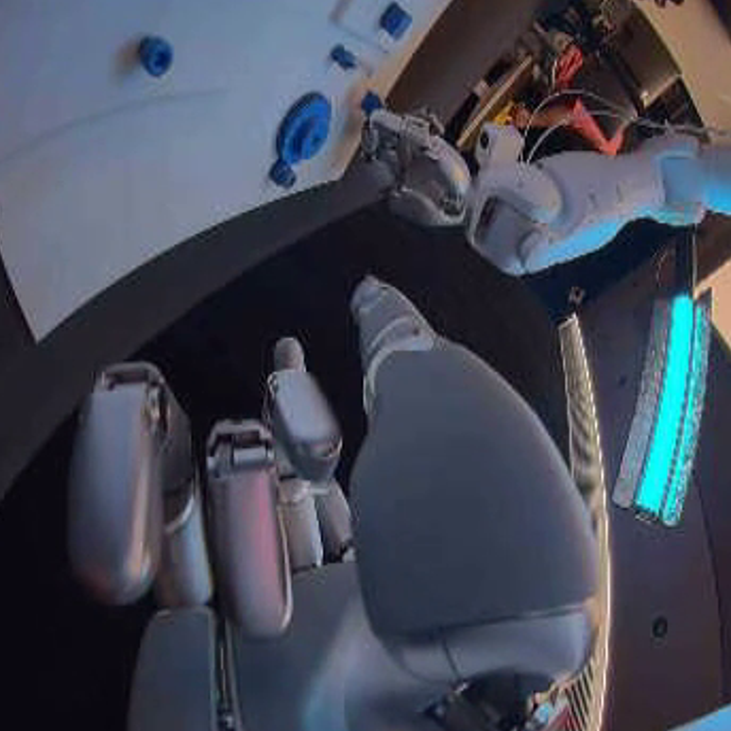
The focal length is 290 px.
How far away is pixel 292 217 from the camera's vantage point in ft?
1.244

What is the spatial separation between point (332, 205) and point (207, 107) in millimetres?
345

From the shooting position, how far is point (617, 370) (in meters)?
1.569

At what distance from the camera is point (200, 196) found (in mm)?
193

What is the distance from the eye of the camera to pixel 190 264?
0.818 feet

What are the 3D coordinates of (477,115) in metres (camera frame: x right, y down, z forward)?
(0.636, -1.173, 1.383)

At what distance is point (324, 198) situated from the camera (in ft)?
1.375

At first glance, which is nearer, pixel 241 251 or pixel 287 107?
pixel 287 107

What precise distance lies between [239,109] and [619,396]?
2.183m

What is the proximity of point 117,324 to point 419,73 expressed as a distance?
421 mm

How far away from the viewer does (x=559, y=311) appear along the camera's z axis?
7.623 ft

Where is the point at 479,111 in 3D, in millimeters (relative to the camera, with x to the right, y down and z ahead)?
(641, -1181, 1357)

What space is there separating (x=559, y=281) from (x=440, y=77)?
8.324 ft

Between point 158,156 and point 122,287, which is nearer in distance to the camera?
point 158,156

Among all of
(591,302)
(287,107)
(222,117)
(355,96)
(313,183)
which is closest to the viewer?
(222,117)

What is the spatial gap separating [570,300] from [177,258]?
2.951 m

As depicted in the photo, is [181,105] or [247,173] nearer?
[181,105]

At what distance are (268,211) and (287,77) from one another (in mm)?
154

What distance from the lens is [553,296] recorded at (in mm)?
2306

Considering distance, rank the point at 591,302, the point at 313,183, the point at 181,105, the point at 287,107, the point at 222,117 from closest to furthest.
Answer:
the point at 181,105
the point at 222,117
the point at 287,107
the point at 313,183
the point at 591,302

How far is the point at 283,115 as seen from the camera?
0.204m

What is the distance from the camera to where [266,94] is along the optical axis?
17.1 cm

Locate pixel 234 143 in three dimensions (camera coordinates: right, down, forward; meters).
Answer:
(-0.098, -0.136, 0.183)
